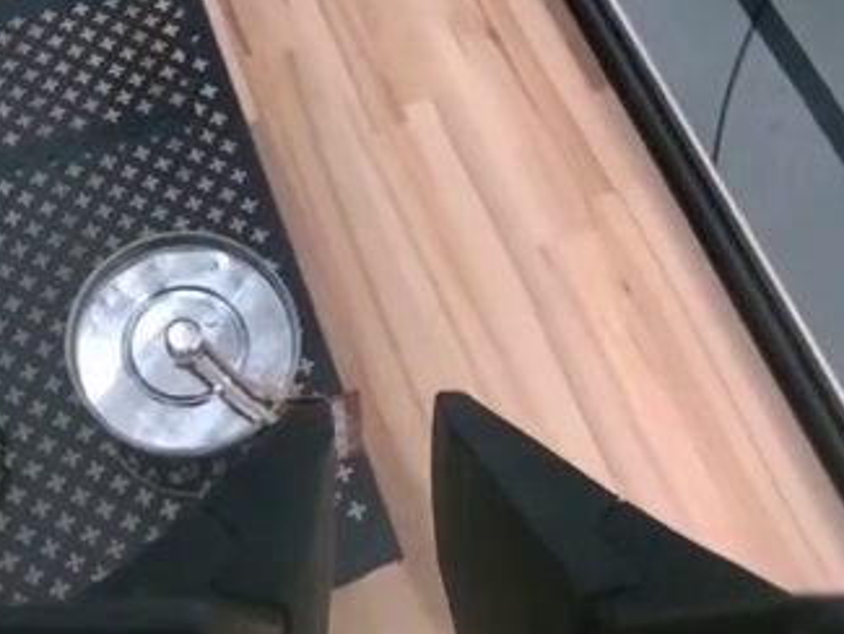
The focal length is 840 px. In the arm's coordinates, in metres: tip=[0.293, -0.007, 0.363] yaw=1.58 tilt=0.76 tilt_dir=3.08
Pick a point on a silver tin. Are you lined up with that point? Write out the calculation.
Silver tin: at (185, 331)
Going straight down, the gripper lands at: (274, 587)
Gap right in the picture ≈ -0.039 m
Gap up in the picture ≈ 0.066 m
Picture right, in the arm's axes = (cos(yaw), sin(yaw)) = (cos(1.58), sin(1.58)) = (-0.009, 1.000)
Picture up, in the arm's axes = (-sin(yaw), cos(yaw)) = (-1.000, -0.009)
Move = gap right · picture right + gap up · picture up = -0.039 · (-0.009, 1.000) + 0.066 · (-1.000, -0.009) = (-0.066, -0.040) m
New position = tip + move = (0.293, -0.007) + (-0.066, -0.040) = (0.227, -0.047) m
Distance to move = √((-0.066)² + (-0.040)²) = 0.077 m
Lined up (within 0.02 m)? 0.077 ≥ 0.02, so no
